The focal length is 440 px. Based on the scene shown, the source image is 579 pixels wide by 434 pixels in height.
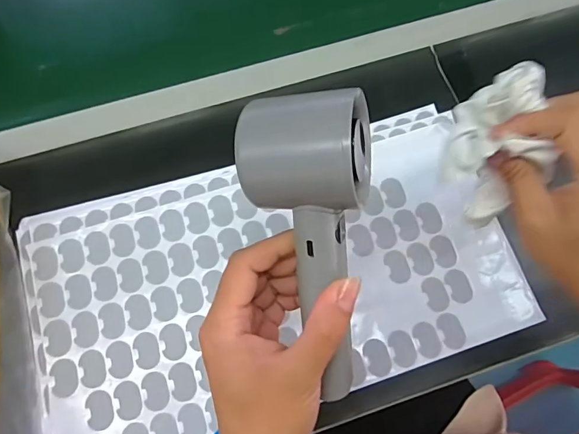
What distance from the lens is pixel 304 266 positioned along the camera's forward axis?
219mm

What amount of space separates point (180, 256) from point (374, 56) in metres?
0.272

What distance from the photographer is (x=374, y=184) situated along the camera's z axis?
1.338 feet

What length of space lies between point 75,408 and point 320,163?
0.295m

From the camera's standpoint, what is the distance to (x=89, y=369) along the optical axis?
35.3cm

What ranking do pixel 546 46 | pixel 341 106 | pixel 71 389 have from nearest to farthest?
pixel 341 106 < pixel 71 389 < pixel 546 46

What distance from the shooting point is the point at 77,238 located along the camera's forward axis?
0.382 m

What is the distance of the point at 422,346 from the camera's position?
1.183ft

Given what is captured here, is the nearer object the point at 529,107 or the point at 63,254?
the point at 529,107

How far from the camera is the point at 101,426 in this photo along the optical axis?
1.118 ft

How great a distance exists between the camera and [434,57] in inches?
17.91

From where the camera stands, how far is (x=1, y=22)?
1.563 feet

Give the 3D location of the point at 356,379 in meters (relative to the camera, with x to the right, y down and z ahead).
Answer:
(0.053, 0.130, 0.352)

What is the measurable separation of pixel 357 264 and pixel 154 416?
0.674ft

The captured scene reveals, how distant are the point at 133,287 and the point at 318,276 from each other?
21.5 cm

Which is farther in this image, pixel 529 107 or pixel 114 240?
pixel 114 240

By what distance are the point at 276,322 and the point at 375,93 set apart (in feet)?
0.874

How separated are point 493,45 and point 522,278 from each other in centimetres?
24.5

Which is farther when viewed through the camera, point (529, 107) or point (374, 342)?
point (374, 342)

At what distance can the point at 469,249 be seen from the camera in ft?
1.278

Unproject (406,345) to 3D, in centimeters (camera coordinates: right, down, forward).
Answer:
(9.6, 10.6, 36.1)

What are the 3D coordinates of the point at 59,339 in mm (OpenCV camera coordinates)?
(-188, 100, 358)

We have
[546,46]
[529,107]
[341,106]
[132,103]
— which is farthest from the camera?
[546,46]
